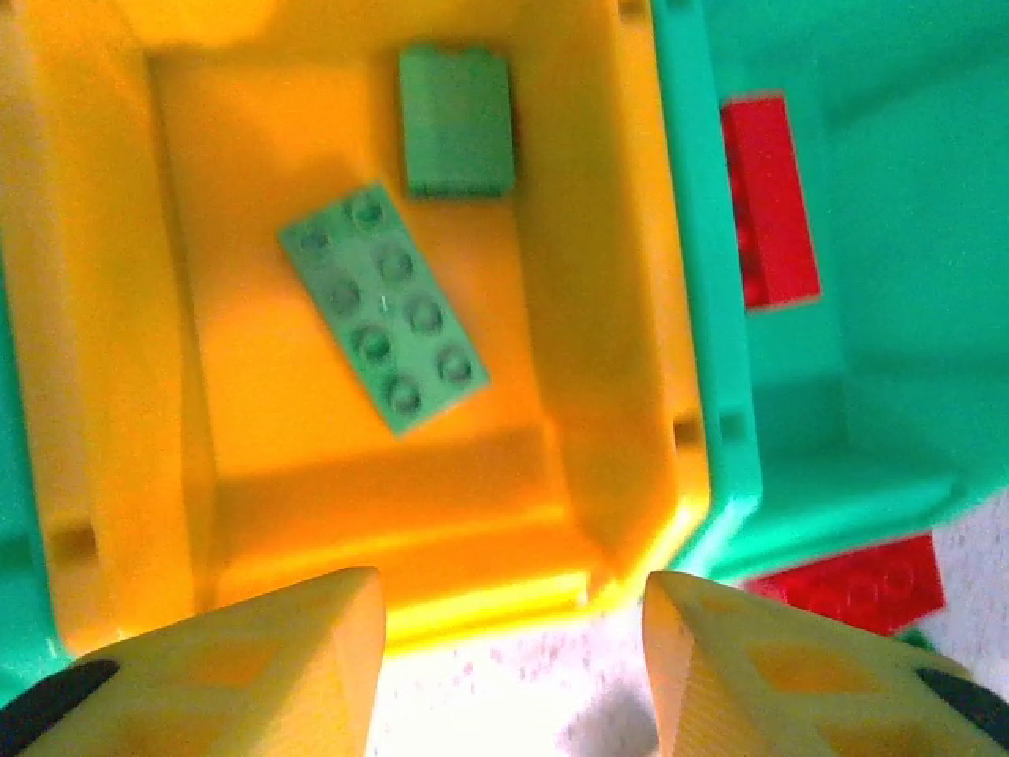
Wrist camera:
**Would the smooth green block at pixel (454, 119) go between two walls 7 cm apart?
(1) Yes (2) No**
(1)

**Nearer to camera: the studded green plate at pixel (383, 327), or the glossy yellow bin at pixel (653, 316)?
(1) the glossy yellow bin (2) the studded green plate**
(1)

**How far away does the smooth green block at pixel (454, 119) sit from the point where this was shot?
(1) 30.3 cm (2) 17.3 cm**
(2)

